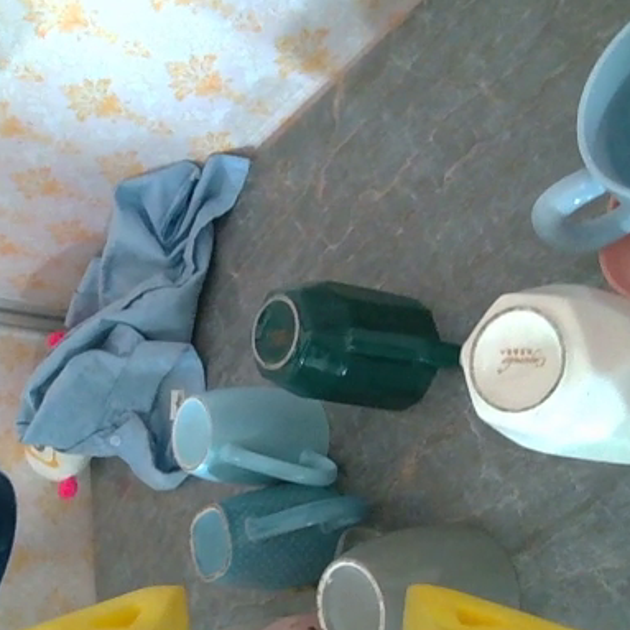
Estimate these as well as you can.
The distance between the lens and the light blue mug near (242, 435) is 0.471 m.
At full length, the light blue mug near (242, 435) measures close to 0.123 m.
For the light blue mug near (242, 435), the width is 0.073 m.
